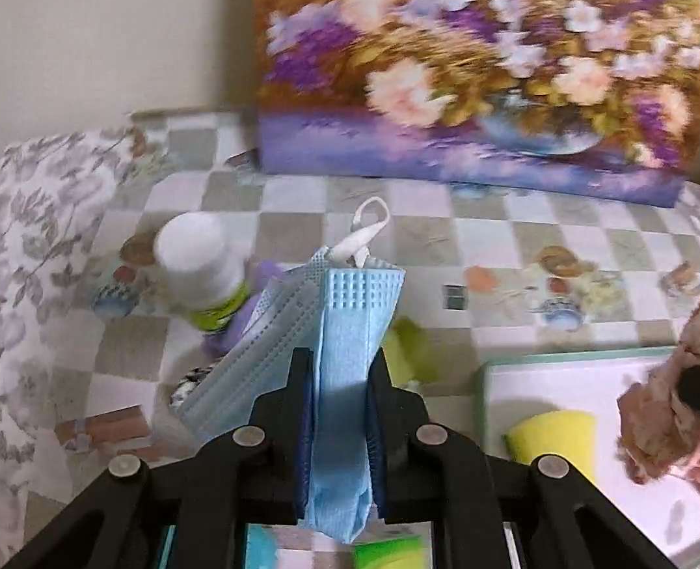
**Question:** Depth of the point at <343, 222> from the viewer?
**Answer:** 39.4 cm.

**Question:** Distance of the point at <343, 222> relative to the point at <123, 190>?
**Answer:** 26.3 cm.

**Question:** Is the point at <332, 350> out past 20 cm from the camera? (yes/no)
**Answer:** No.

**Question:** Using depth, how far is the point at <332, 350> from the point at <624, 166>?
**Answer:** 49.4 cm.

